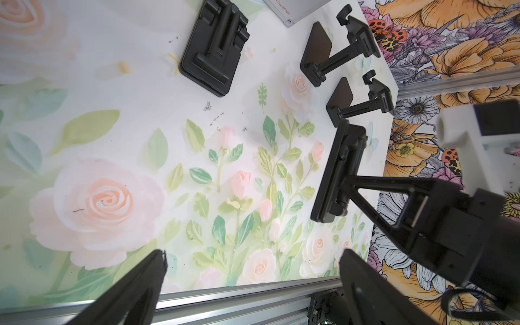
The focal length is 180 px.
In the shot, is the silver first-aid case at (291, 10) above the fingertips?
yes

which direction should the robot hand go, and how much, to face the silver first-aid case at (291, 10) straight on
right: 2.5 inches and up: 6.2 inches

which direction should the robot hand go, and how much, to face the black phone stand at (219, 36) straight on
left: 1.8 inches and up: 4.4 inches

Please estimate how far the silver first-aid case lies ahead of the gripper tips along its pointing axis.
roughly 12.8 inches

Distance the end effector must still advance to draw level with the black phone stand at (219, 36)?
roughly 8.6 inches

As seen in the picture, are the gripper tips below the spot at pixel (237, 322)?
no

